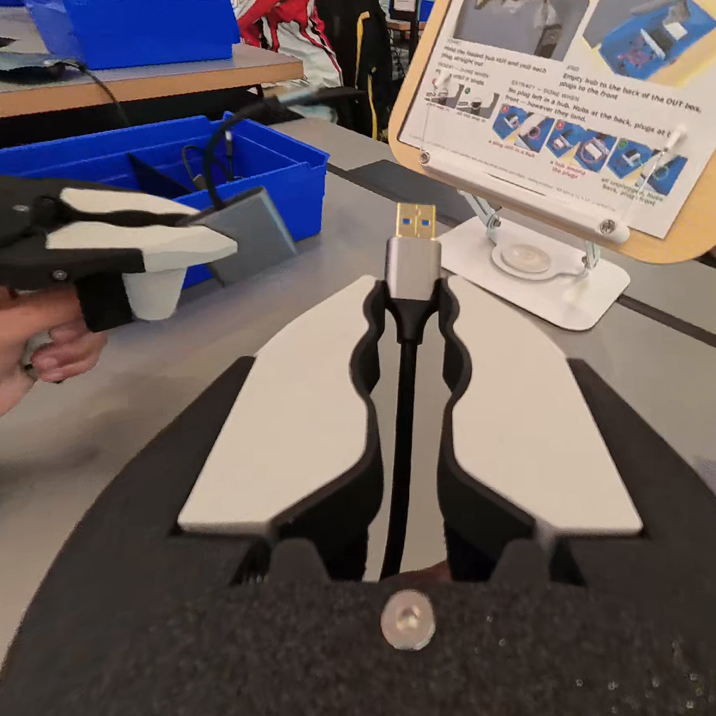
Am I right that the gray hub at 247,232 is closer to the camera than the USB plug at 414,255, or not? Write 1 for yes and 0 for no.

0

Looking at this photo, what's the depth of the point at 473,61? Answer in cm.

39 cm

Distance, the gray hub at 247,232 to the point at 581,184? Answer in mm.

280 mm

